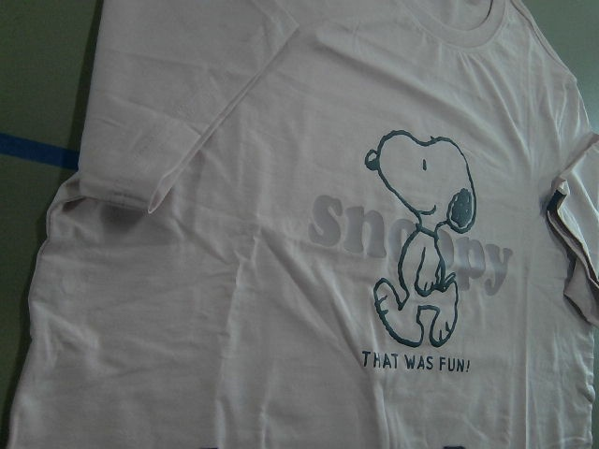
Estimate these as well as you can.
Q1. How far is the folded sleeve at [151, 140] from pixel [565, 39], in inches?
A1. 19.0 in

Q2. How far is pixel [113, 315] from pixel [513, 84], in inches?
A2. 16.1 in

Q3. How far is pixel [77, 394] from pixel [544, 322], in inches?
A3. 15.3 in

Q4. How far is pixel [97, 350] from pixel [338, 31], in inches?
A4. 10.4 in

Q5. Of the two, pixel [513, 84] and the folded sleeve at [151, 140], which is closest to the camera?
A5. the folded sleeve at [151, 140]

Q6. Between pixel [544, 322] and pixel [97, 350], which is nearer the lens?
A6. pixel [97, 350]

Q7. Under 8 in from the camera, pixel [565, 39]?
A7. nope

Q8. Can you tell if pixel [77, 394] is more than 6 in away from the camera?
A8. yep

